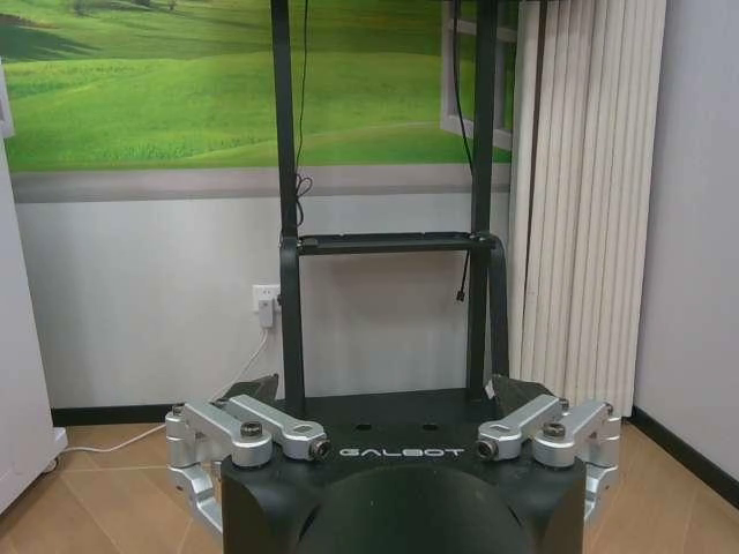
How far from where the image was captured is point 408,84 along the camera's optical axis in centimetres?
125.3

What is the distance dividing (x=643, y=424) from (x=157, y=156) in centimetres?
159.4

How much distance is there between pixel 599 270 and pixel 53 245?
1.54m

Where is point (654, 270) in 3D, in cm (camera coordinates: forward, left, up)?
(125.4, -81.3, 2.5)

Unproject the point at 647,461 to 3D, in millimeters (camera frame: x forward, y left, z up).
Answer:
(1195, -757, -485)

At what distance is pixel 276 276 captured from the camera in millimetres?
1341

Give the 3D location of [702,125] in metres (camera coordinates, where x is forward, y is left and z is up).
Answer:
(1.079, -0.816, 0.372)

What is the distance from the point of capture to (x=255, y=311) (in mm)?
1361

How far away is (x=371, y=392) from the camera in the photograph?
1.44m

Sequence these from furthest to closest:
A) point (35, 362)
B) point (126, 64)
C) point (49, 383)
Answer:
point (49, 383)
point (126, 64)
point (35, 362)

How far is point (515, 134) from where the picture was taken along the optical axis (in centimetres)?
120.8

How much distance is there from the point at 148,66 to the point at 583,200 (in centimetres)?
121.9

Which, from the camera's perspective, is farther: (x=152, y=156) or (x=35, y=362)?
(x=152, y=156)

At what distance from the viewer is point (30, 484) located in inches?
44.75

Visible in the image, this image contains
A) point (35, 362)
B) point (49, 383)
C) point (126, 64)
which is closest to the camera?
point (35, 362)

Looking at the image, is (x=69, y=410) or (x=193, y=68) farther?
(x=69, y=410)

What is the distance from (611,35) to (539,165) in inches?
14.10

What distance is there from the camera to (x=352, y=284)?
4.481ft

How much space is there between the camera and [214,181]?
1.28 meters

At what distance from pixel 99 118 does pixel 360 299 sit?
881 millimetres

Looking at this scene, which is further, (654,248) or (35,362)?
(654,248)

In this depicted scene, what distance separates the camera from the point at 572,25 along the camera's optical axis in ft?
3.67

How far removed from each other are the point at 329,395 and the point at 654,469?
911 millimetres
